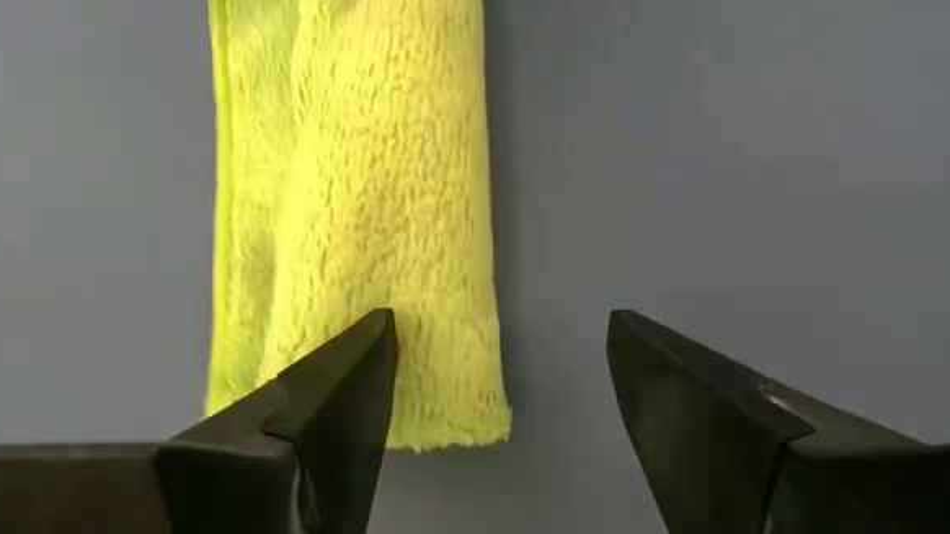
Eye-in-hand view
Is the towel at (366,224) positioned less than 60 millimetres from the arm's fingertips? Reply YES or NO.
YES

